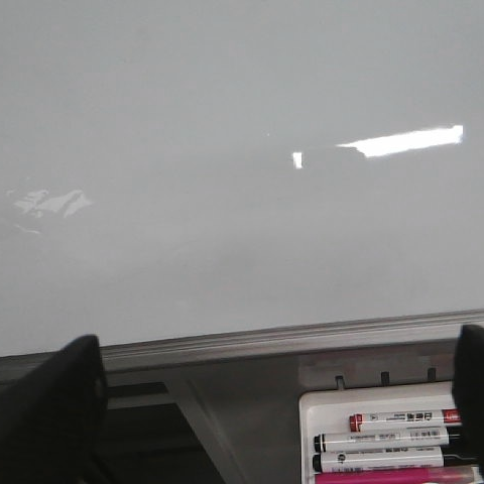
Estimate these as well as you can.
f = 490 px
Which way must the camera pan, left or right, for the marker at pixel (361, 422) to leave the frame without ever passing the middle?
Left
If I nudge the marker at pixel (361, 422) horizontally to increase its separation from the gripper, does it move left or right?
Right
